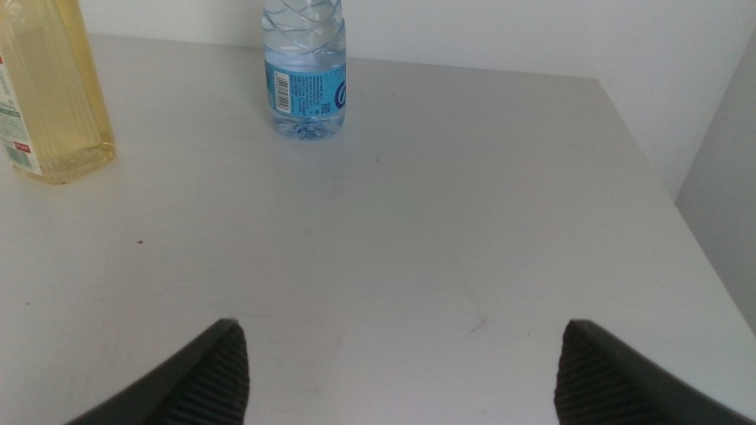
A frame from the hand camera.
| camera depth of the juice bottle located at <49, 106> | 14.2 inches |
| the juice bottle located at <49, 106> left/right from fingers | 9.0 inches to the left |
| Up/down (gripper camera) from the gripper's centerline to the juice bottle located at <49, 106> | up |
